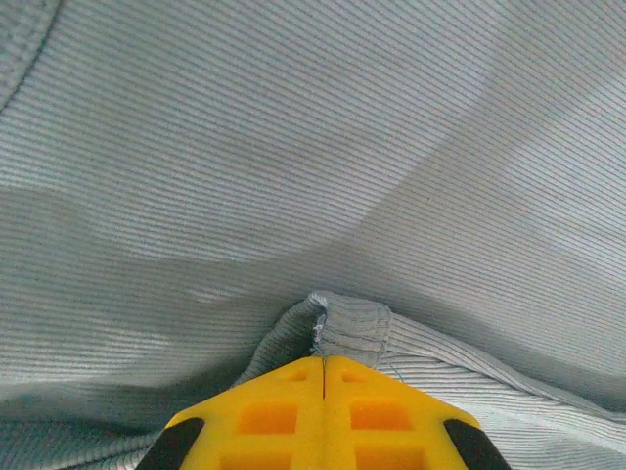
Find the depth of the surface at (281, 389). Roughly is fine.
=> 7 centimetres
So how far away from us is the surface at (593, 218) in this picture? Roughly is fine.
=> 13 centimetres
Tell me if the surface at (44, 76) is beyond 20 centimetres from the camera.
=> no
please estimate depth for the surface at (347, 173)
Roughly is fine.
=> 10 centimetres
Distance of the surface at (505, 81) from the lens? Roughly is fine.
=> 11 centimetres
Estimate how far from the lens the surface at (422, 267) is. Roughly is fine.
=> 12 centimetres
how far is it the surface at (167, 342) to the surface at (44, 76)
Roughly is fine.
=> 7 centimetres
